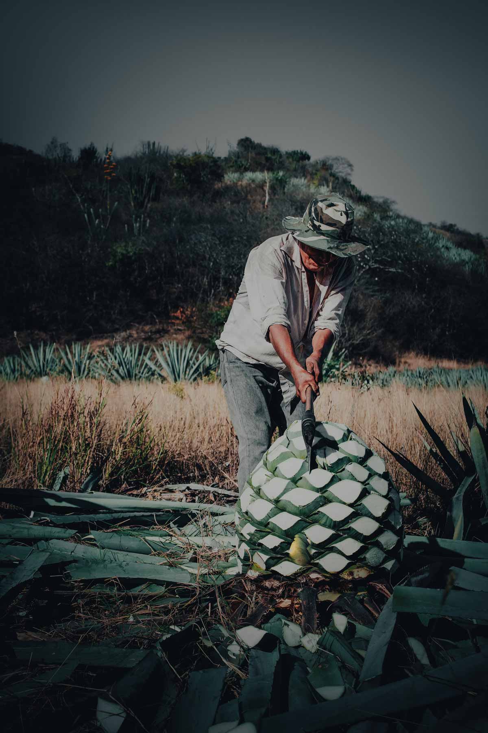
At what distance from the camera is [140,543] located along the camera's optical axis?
143 centimetres

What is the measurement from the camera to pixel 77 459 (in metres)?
2.58

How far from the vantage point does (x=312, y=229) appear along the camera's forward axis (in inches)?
80.8

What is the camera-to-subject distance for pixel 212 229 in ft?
56.9

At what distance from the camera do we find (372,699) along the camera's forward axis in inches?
27.3

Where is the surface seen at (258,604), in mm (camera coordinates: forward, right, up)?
(1124, 38, -623)

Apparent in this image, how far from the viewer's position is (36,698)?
2.70 ft

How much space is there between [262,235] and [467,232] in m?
24.7

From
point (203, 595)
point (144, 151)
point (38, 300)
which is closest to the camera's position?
point (203, 595)

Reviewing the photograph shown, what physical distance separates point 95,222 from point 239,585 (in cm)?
1780

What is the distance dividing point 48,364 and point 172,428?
5.88 m

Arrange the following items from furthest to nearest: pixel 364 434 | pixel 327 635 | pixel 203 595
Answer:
pixel 364 434 → pixel 203 595 → pixel 327 635

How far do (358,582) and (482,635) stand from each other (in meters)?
0.29

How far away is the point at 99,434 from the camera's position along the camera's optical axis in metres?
2.72

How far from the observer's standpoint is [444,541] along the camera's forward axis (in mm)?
1132

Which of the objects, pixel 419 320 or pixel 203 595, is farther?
pixel 419 320

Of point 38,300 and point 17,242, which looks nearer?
point 38,300

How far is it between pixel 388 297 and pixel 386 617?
17355 millimetres

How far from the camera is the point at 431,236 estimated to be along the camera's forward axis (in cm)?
2256

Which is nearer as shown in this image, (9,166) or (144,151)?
(9,166)

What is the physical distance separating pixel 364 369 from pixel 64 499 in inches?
354

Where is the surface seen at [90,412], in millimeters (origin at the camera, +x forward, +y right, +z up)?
(2795, -1003, -301)

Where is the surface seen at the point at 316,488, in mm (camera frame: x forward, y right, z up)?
(1073, 183, -306)
